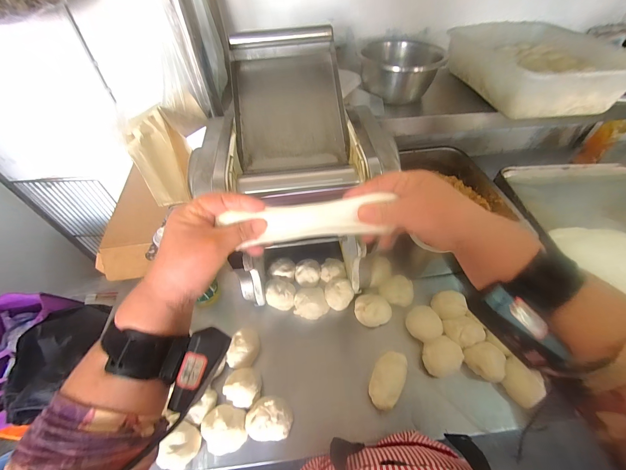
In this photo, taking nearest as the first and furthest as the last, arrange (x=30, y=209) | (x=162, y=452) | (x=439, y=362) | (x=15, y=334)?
(x=162, y=452) < (x=439, y=362) < (x=15, y=334) < (x=30, y=209)

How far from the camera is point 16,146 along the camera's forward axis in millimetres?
857

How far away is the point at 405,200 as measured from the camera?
0.264m

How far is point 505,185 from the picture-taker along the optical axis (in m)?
0.640

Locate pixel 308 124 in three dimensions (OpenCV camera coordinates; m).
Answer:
(-0.008, -0.196, 0.467)

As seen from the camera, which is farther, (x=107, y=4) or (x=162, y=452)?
(x=107, y=4)

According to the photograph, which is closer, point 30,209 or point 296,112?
point 296,112

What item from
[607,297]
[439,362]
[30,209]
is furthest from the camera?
[30,209]

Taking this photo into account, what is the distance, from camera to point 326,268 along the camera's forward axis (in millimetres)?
627

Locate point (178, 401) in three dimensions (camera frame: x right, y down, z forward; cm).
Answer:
(-11.8, 14.7, 23.3)

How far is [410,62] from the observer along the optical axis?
0.617m

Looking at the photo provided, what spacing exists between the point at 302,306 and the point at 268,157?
323mm

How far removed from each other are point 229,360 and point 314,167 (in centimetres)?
40.2

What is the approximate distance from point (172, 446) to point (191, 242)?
401mm

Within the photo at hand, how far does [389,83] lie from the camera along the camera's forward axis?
0.583m

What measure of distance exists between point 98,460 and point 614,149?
1.611m

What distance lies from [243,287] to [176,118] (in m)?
0.342

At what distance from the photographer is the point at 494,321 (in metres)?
0.212

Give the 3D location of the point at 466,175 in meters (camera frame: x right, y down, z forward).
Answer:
(0.412, -0.161, 0.709)

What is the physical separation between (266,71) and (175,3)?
0.161 meters

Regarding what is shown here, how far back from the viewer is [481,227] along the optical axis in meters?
0.237

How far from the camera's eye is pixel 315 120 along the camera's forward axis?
46.8 cm
